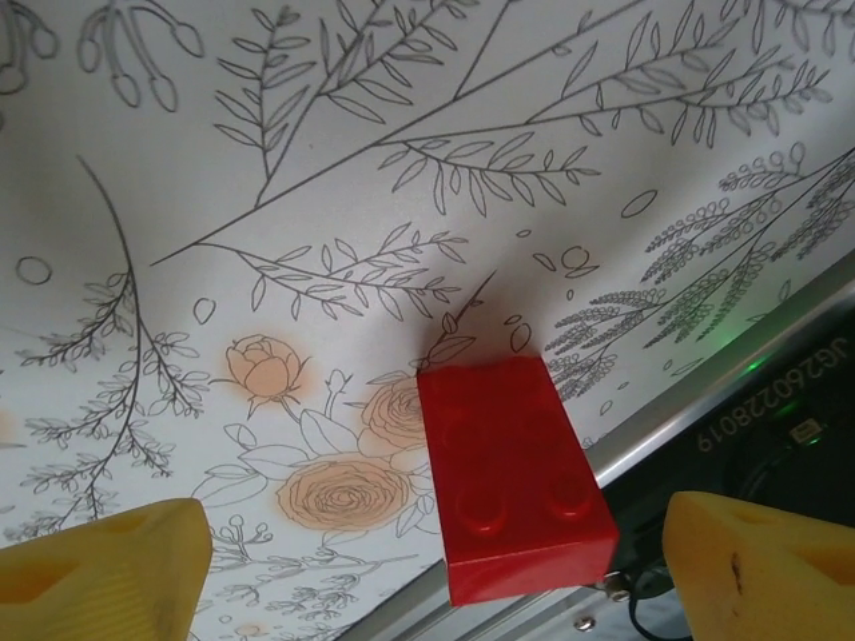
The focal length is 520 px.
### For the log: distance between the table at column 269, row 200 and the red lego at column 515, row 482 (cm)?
7.0

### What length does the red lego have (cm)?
5.1

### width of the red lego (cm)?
3.1

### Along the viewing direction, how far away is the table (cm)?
9.5

